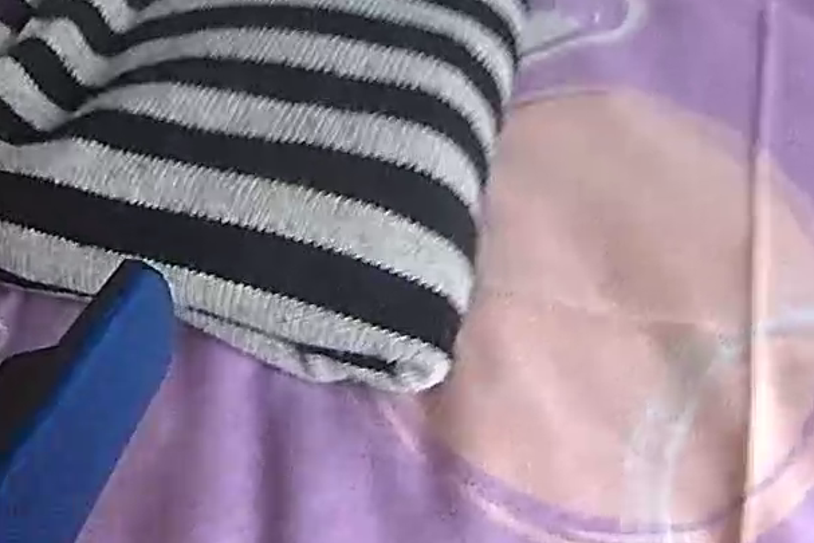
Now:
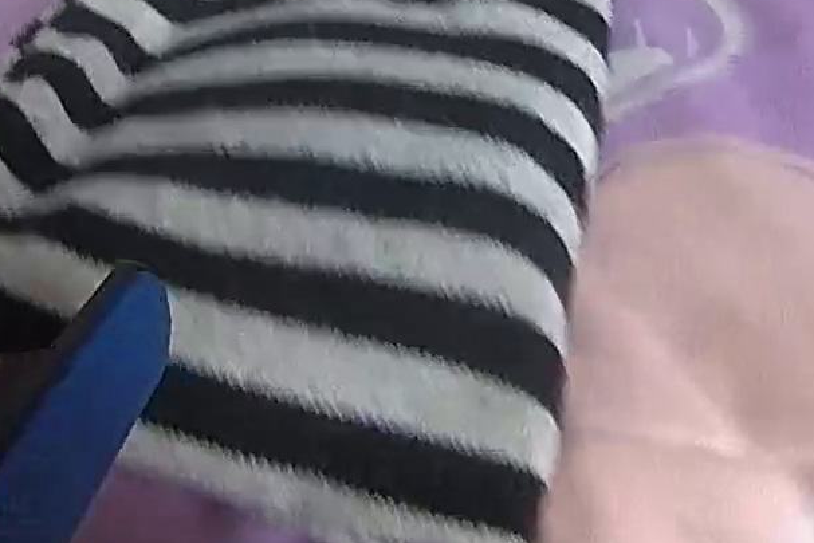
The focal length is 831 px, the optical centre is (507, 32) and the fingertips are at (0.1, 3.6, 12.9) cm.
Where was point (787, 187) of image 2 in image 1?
[666, 127]
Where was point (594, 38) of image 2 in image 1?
out of view
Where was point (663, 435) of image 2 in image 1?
[551, 298]
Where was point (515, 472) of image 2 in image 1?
[433, 308]
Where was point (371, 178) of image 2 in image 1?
[336, 80]
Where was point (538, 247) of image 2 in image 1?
[461, 145]
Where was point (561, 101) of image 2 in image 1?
[488, 39]
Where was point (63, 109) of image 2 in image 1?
[84, 42]
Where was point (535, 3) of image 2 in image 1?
out of view
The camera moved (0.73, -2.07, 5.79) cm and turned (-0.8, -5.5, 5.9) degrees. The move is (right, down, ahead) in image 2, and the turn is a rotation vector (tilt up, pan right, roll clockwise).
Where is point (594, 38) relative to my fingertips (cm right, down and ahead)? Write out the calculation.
Same point in image 1: out of view, so can't triangulate
Estimated depth ~ 25.1 cm
Right of the camera = (x - centre x) * depth / focal length = (594 - 507) * 25.1 / 831 = 2.6 cm
Down from the camera = (y - centre y) * depth / focal length = (38 - 32) * 25.1 / 831 = 0.2 cm
From the fingertips = (right, down, depth) - fingertips = (2.6, 0.2, 25.1) - (0.1, 3.6, 12.9) = (2.5, -3.4, 12.2) cm
Between the fingers? no
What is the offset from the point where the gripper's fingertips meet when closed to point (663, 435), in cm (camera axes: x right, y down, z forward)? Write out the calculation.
Same point in image 1: (551, 298)
Lens distortion: too large to triangulate
Estimated depth ~ 16.2 cm
Right of the camera ~ 3.4 cm
Down from the camera ~ 8.7 cm
From the fingertips = (right, down, depth) - fingertips = (3.4, 8.7, 16.2) - (0.1, 3.6, 12.9) = (3.3, 5.1, 3.3) cm
Between the fingers? no
